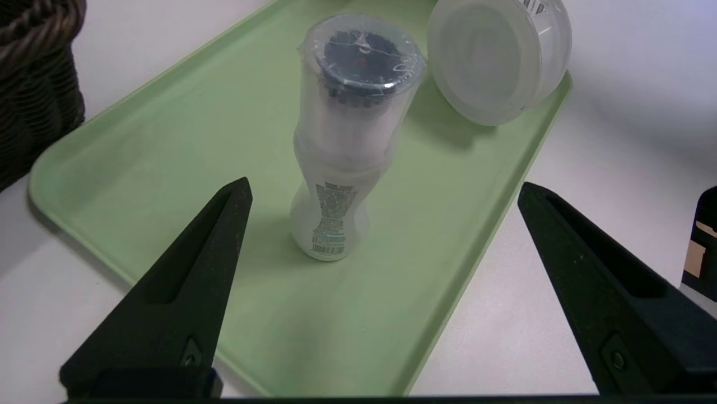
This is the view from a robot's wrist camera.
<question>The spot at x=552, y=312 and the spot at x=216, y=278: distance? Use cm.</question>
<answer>23.5</answer>
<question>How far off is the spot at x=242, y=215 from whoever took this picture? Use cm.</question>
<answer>11.3</answer>
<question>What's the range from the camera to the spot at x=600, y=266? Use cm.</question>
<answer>8.4</answer>
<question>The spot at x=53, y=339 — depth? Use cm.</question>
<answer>19.6</answer>
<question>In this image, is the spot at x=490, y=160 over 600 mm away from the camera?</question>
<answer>nope</answer>
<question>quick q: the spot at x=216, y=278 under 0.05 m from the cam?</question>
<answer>nope</answer>
